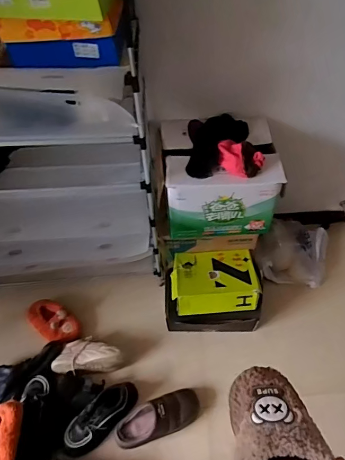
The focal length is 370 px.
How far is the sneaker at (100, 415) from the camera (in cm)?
125.1
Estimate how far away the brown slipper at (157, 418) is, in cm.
127.7
